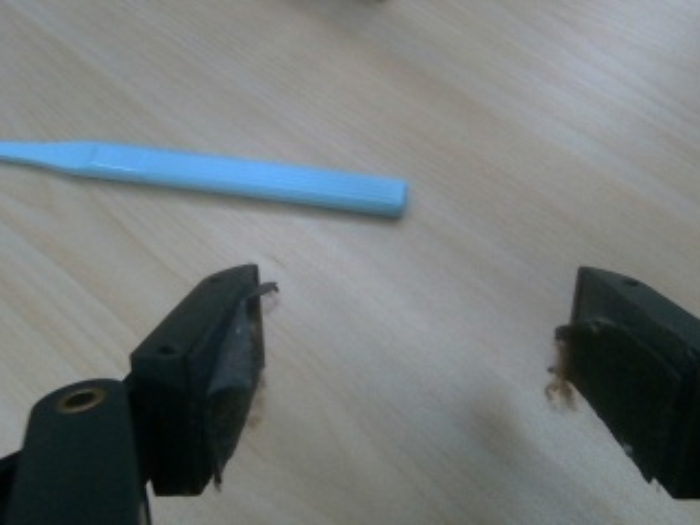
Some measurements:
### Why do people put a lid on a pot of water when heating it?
A lid keeps the heat in, so the water boils faster.

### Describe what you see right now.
A long light blue handle, possibly a toothbrush's, lies on a pale wood-grain surface, with two worn black gripper fingers open in the foreground.

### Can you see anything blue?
Yes, a light blue handle

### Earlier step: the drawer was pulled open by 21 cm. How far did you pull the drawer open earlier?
The drawer was pulled open by 21 cm.

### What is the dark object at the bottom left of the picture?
One of your gripper's fingers

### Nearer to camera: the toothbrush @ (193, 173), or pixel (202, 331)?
pixel (202, 331)

